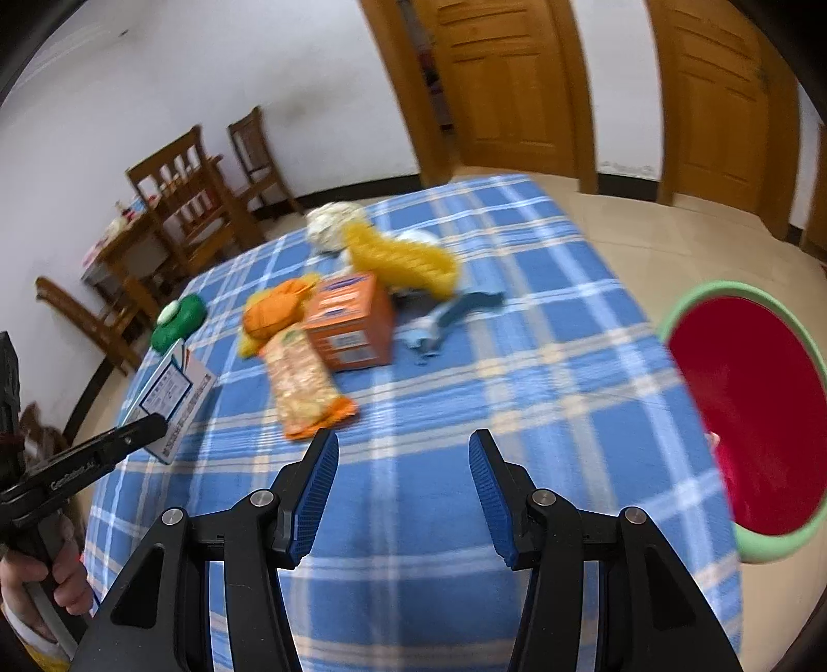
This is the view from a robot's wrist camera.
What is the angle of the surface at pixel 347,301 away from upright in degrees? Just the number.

87

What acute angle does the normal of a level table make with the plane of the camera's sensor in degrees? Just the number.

44

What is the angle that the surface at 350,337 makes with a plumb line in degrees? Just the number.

10

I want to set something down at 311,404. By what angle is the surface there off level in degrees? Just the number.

15

